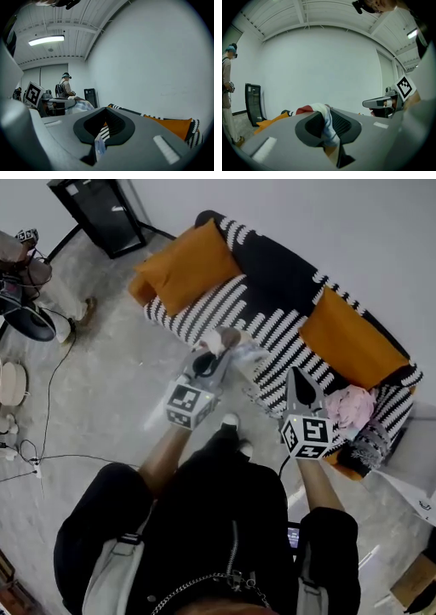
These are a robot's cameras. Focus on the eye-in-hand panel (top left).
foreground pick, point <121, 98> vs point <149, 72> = point <149, 72>
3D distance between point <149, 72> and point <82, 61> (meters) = 3.10
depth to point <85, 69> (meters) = 2.62
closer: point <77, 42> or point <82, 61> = point <77, 42>
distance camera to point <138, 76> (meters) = 0.62
